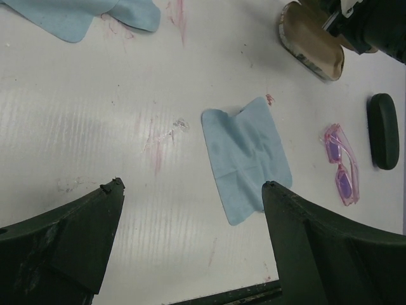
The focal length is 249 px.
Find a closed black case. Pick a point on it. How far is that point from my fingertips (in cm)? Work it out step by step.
Where the fingertips would meet: at (193, 186), depth ≈ 14.9 cm
Closed black case: at (382, 131), depth ≈ 49.4 cm
Forward = object depth - fingertip depth = 49.4 - 14.9 = 34.5 cm
Right of the fingertips ≈ 36.4 cm
Down from the fingertips ≈ -6.8 cm
Straight-line distance = sqrt(forward^2 + right^2 + down^2) = sqrt(34.5^2 + 36.4^2 + (-6.8)^2) = 50.6 cm
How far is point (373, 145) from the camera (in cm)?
51.2
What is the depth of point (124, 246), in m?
0.206
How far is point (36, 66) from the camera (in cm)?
17.1
